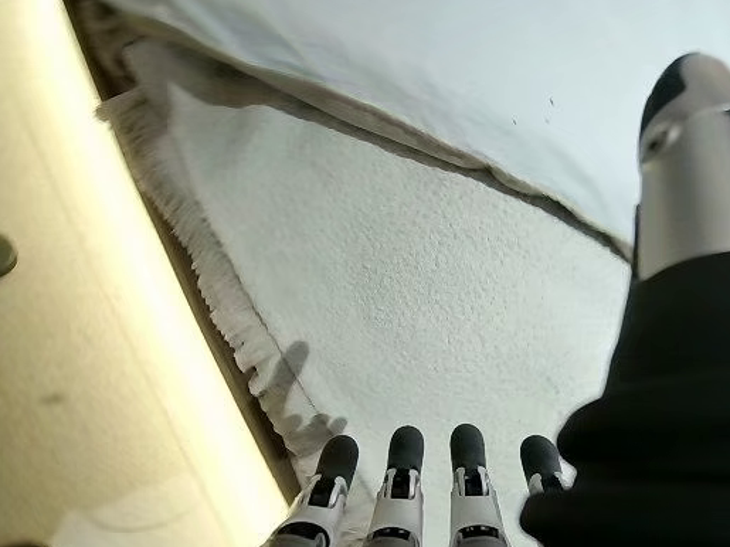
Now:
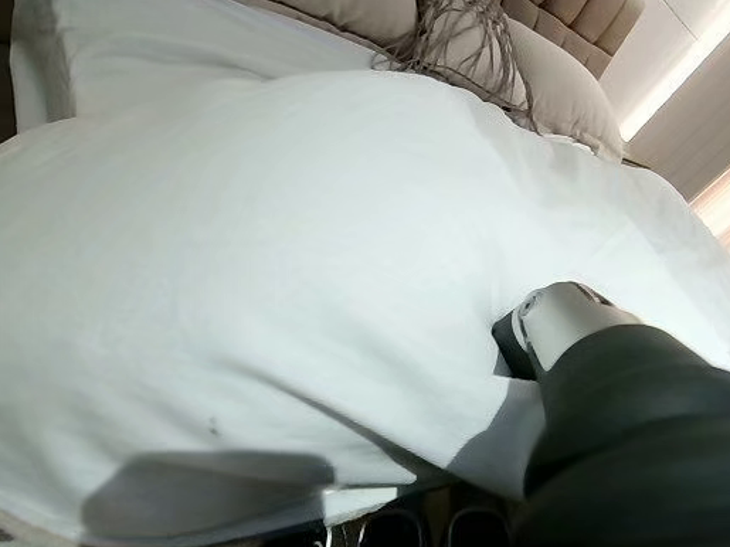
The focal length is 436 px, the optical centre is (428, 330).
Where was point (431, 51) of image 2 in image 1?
out of view
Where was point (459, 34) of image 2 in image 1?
out of view
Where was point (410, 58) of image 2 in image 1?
out of view
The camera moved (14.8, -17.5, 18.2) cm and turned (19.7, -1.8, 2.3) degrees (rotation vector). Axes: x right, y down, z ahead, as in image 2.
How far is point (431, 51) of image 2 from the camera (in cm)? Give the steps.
Match in image 1: out of view, so can't triangulate
Depth ≈ 96.4 cm
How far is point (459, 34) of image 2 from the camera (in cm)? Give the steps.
Match in image 1: out of view, so can't triangulate
Depth ≈ 99.3 cm
